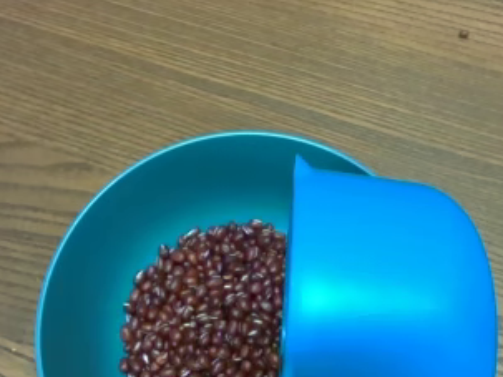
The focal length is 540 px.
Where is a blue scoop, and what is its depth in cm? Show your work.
Location: (389, 344)
Edges: (285, 323), (495, 337)
Apparent size = sqrt((495 - 285)**2 + (337 - 323)**2) = 210 px
Real size ~ 4.3 cm
Depth = focal length * real size / apparent size = 540 * 4.3 / 210 = 11.1 cm
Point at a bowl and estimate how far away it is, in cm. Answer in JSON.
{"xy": [211, 180], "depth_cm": 26.6}
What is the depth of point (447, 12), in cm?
42.7
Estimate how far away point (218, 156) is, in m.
0.255
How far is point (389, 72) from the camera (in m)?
0.398
